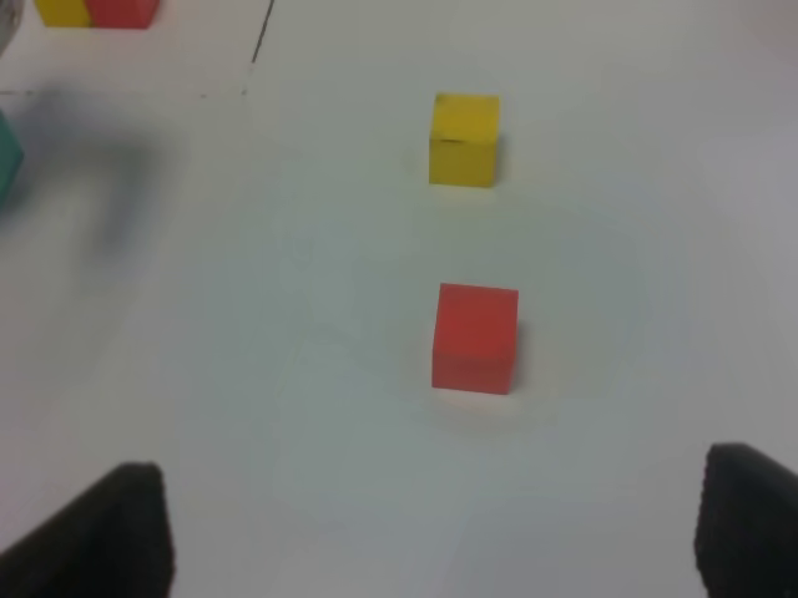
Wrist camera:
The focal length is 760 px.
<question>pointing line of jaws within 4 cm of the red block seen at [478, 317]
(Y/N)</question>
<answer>N</answer>
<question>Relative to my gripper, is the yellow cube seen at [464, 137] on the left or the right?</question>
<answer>right</answer>
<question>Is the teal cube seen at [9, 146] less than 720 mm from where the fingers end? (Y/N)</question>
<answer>Y</answer>
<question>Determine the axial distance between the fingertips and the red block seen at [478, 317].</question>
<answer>24.4 cm</answer>
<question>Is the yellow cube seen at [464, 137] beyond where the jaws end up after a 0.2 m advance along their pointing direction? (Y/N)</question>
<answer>Y</answer>
